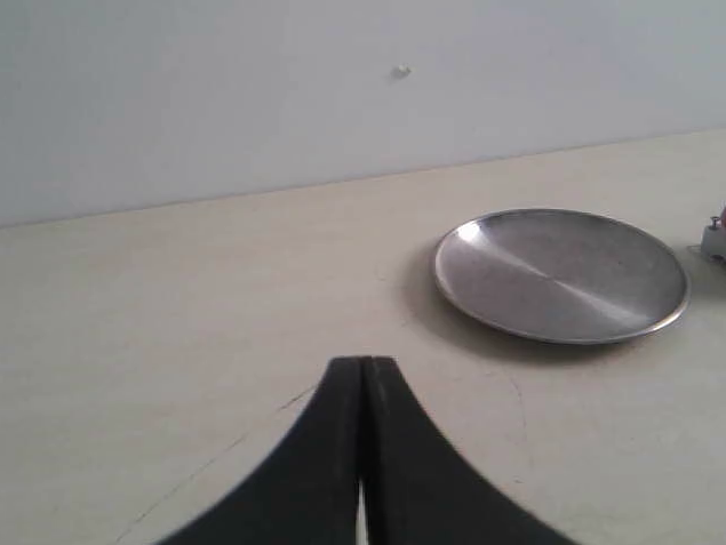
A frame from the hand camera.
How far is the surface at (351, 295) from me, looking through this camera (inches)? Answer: 19.0 inches
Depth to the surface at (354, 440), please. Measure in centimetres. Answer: 8.7 centimetres
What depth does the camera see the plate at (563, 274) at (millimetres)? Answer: 479 millimetres
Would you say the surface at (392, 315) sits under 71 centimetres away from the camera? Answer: Yep
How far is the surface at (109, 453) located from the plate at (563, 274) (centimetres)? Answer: 36.6 centimetres
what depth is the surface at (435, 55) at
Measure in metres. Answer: 0.621 metres
